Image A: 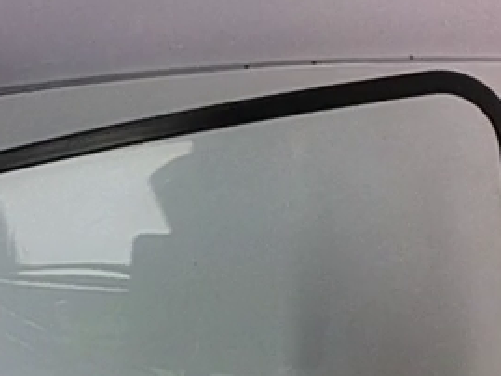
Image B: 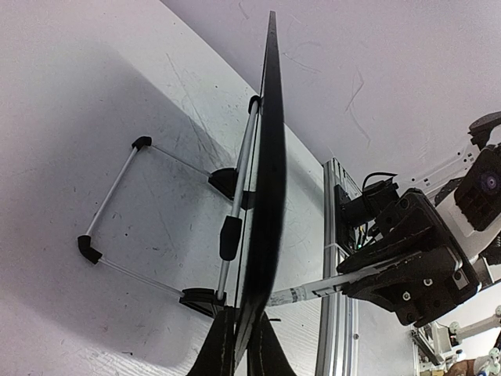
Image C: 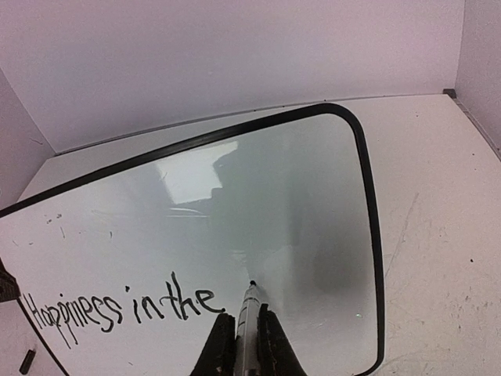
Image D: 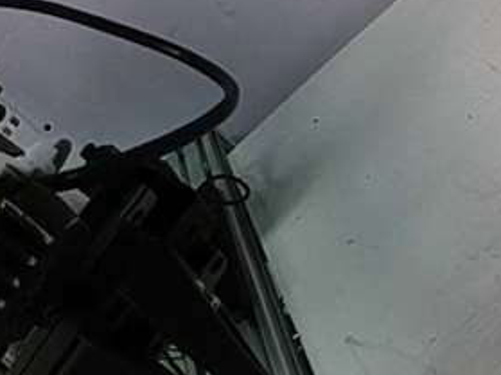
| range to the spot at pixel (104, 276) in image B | 0.190 m |
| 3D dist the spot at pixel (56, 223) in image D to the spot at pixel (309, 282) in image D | 0.367 m |
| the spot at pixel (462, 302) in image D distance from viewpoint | 0.360 m |
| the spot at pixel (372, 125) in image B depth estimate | 0.627 m |
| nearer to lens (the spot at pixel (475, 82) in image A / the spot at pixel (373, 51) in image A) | the spot at pixel (475, 82) in image A |
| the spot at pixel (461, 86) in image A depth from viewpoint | 0.155 m |
